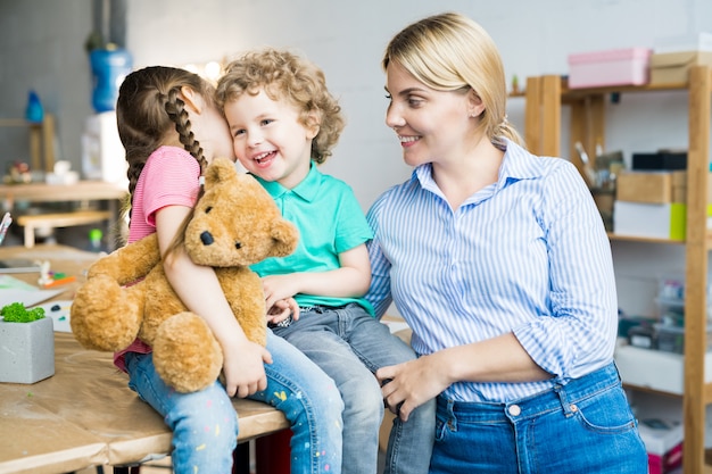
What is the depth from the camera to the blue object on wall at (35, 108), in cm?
571.9
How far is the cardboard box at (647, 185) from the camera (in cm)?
249.8
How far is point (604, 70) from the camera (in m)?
2.518
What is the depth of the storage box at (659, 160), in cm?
252.5
